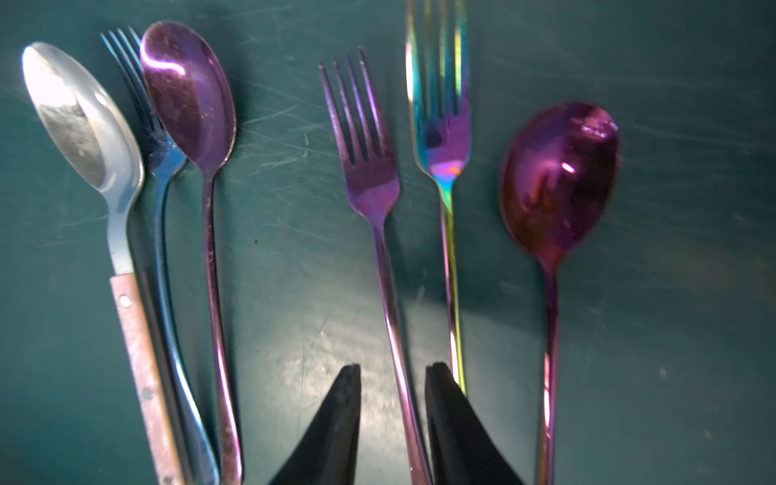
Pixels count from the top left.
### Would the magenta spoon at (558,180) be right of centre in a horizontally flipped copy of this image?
no

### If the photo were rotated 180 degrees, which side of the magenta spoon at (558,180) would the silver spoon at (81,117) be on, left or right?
right

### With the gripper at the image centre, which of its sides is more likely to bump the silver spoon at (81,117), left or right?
left

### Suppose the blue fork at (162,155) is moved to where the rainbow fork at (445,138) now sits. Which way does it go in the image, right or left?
right

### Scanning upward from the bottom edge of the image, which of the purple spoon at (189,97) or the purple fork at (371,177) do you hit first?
the purple fork

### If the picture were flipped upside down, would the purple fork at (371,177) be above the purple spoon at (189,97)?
yes

